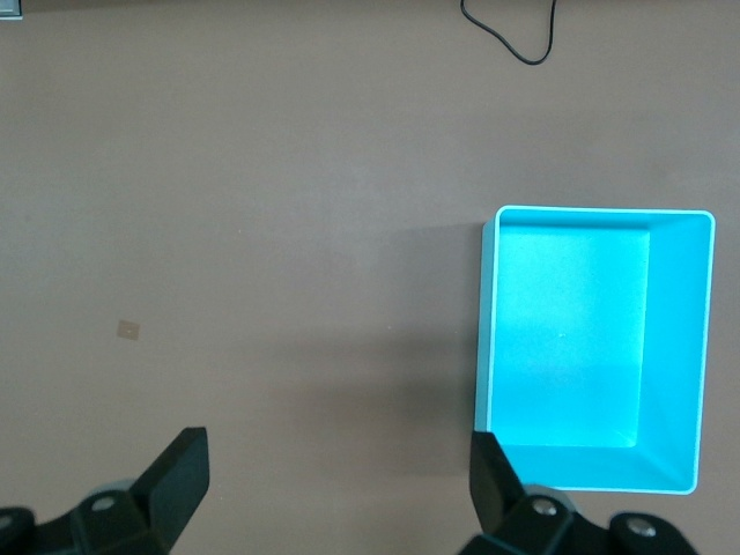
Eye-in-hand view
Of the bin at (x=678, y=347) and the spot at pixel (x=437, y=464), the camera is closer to the bin at (x=678, y=347).
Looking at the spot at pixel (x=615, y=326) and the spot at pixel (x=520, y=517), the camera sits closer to the spot at pixel (x=520, y=517).
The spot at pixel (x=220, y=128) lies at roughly fifty-nine centimetres from the camera.
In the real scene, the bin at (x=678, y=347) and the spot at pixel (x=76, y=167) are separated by eighty centimetres, point to point.
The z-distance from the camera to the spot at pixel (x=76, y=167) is fifty-nine centimetres.
